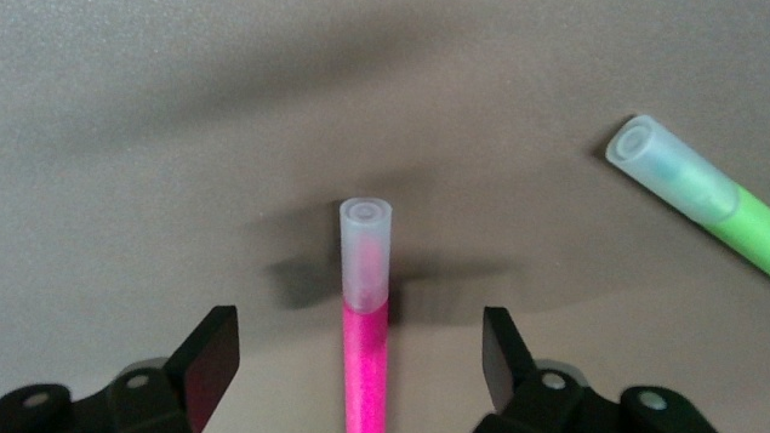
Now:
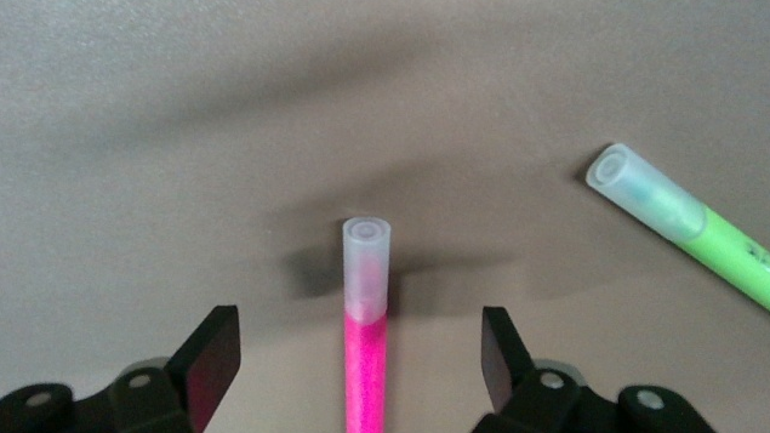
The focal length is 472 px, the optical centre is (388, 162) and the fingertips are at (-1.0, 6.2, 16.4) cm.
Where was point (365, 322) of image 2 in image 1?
[364, 311]
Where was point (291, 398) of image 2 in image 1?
[289, 401]
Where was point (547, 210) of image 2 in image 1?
[562, 191]
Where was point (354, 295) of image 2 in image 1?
[353, 282]
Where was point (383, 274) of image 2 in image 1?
[384, 260]
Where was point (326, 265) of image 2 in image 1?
[324, 269]
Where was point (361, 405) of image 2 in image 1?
[362, 397]
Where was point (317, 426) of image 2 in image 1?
[316, 425]
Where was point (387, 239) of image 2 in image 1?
[388, 221]
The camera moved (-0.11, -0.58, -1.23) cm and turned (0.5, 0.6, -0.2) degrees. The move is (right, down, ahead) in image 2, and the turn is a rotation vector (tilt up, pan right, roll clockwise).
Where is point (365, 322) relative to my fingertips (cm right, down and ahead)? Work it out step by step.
Same point in image 1: (364, 311)
Lens distortion: small
Without the rotation = (364, 311) rotated by (-0.5, -0.6, 0.2) degrees = (358, 316)
Parallax in x = 358 - 365 = -7 px, too small to triangulate
Depth ≈ 16.6 cm
Right of the camera = (x - centre x) · depth / focal length = (365 - 388) · 16.6 / 472 = -0.8 cm
Down from the camera = (y - centre y) · depth / focal length = (322 - 162) · 16.6 / 472 = 5.6 cm
From the fingertips = (right, down, depth) - fingertips = (-0.8, 5.6, 16.6) - (-1.0, 6.2, 16.4) = (0.2, -0.6, 0.2) cm
Between the fingers? yes
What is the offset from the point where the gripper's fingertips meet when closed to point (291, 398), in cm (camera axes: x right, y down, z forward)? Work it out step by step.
Same point in image 1: (289, 401)
Lens distortion: small
Without the rotation = (289, 401) rotated by (-0.5, -0.6, 0.2) degrees = (283, 406)
Parallax in x = 283 - 291 = -8 px, too small to triangulate
Depth ≈ 20.4 cm
Right of the camera = (x - centre x) · depth / focal length = (291 - 388) · 20.4 / 472 = -4.2 cm
Down from the camera = (y - centre y) · depth / focal length = (398 - 162) · 20.4 / 472 = 10.2 cm
From the fingertips = (right, down, depth) - fingertips = (-4.2, 10.2, 20.4) - (-1.0, 6.2, 16.4) = (-3.2, 4.0, 4.0) cm
Between the fingers? no
